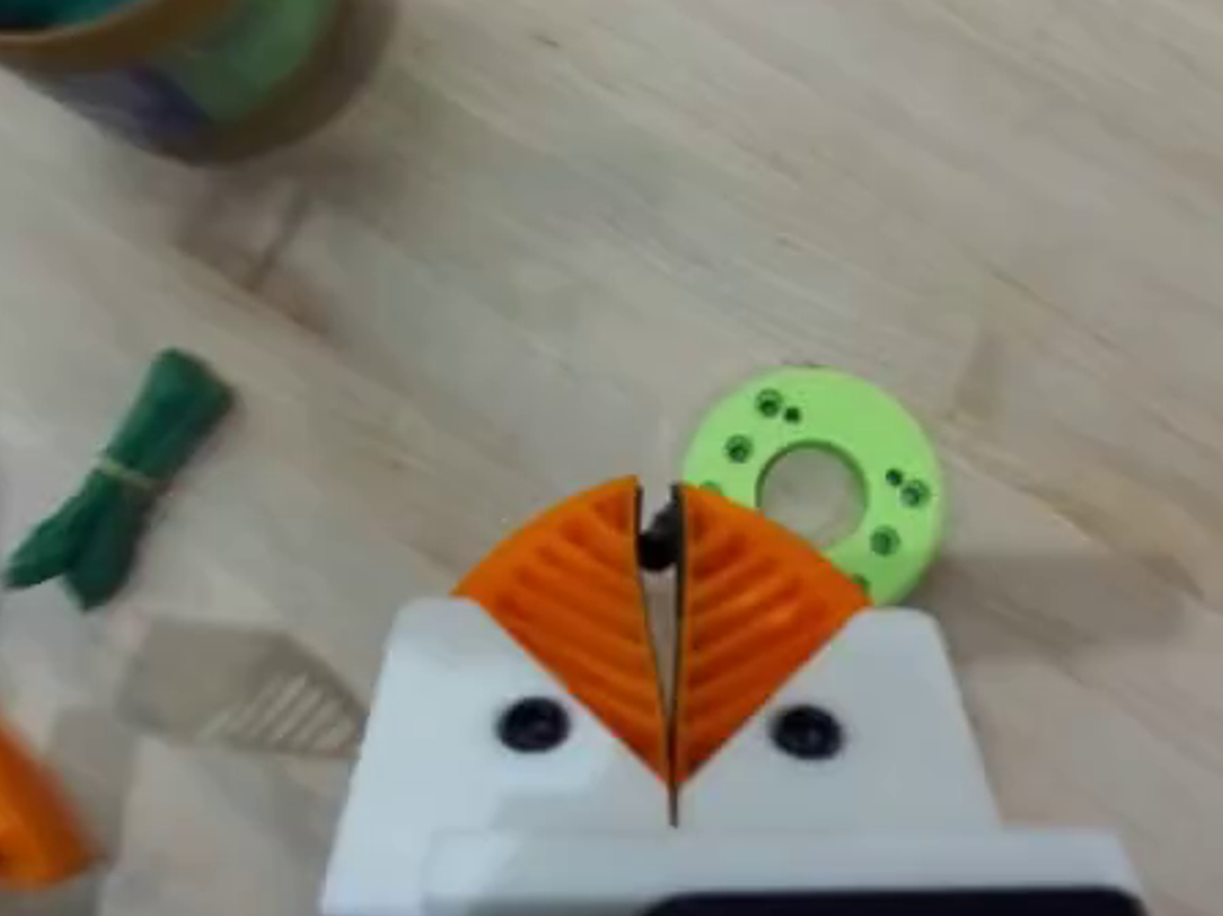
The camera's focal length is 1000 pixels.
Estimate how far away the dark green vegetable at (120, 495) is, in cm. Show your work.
Actual size: about 9.0 cm
Edges: (60, 578), (212, 373)
Size in the image = sqrt((212 - 60)^2 + (578 - 373)^2) = 255 px
Distance from the camera = focal length * actual size / size in the image = 1000 * 9.0 / 255 = 35.3 cm
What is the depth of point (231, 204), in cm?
39.3
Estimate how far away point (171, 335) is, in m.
0.388
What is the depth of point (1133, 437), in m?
0.356
